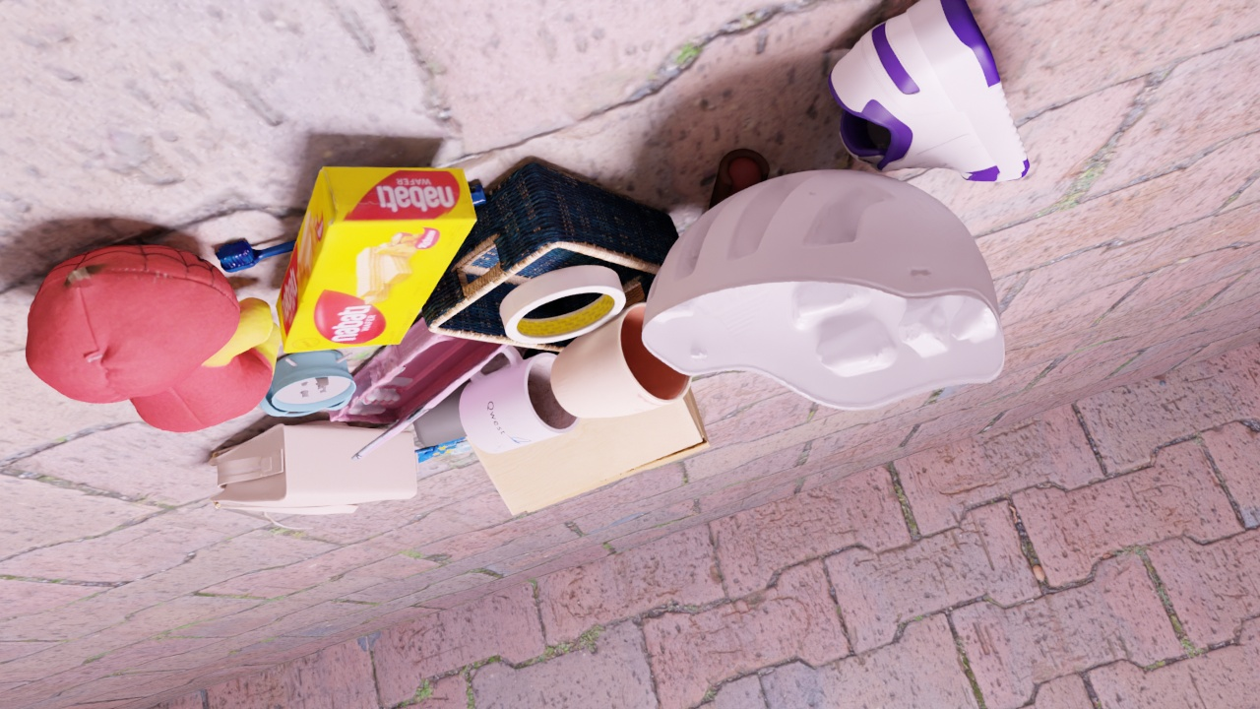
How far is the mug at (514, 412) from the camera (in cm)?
92.1
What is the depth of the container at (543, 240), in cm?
72.7
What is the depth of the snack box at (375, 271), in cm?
63.2
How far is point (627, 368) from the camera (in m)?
0.72
